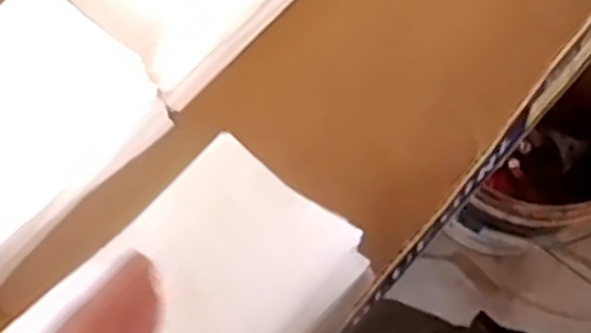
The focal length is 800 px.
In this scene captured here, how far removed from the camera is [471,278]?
122.4cm

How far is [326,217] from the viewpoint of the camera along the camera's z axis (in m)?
0.363

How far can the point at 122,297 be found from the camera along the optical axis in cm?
26.2

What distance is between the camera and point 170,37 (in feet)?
1.521

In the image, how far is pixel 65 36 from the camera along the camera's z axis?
1.488 ft

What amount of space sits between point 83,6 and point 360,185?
7.54 inches

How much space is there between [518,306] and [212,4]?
2.887 feet

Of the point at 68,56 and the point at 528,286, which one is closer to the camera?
the point at 68,56

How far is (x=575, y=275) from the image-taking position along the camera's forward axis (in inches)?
47.84

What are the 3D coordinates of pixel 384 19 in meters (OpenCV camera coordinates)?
(0.056, -0.093, 0.506)

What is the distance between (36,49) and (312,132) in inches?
6.55

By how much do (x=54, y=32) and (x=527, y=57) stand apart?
27.5 centimetres

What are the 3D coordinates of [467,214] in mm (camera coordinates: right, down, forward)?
(232, 65, 1084)

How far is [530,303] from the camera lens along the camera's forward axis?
1204 millimetres

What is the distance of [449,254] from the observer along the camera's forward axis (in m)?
1.236

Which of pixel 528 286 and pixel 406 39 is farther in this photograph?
pixel 528 286

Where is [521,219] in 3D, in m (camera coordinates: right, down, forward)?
(0.275, 0.064, 0.980)

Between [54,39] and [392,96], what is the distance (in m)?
0.198

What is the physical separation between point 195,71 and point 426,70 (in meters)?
0.137

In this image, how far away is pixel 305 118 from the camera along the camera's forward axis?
0.478 m
